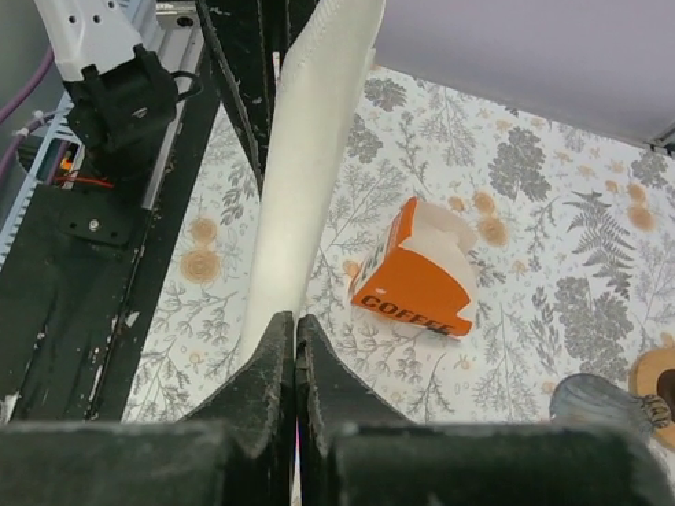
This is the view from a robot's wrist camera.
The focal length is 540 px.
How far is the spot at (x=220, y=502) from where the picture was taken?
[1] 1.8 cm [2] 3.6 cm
2

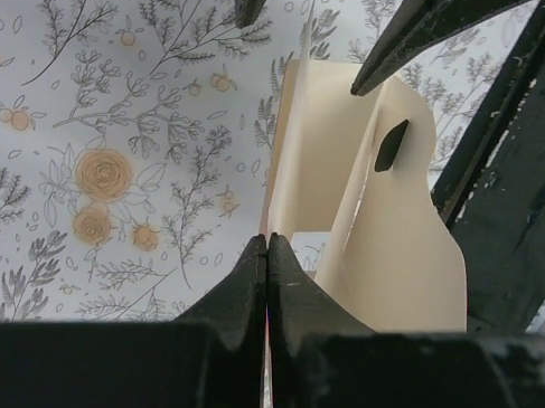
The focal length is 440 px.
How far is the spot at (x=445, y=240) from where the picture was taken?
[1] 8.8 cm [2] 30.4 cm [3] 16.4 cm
3

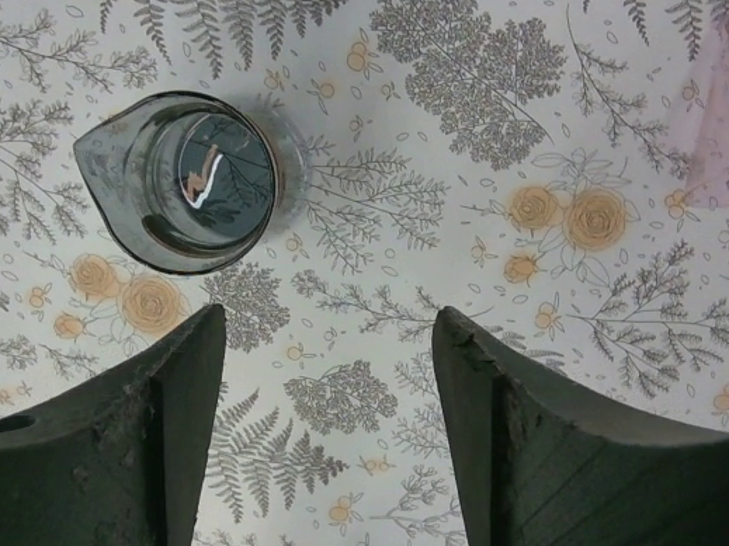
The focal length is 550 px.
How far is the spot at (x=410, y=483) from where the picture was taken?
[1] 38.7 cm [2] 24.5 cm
1

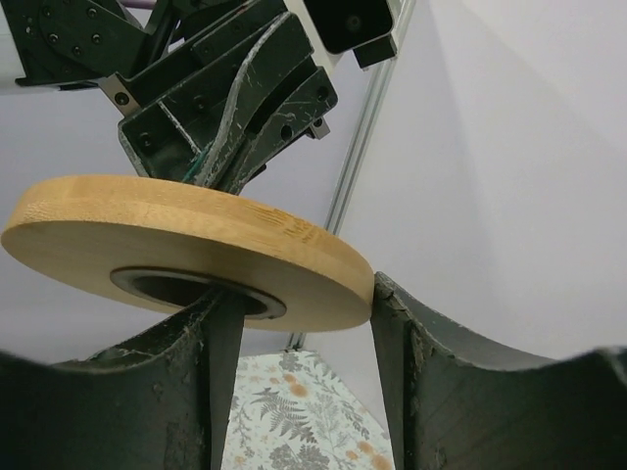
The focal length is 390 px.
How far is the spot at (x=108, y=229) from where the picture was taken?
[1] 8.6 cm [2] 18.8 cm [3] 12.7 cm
1

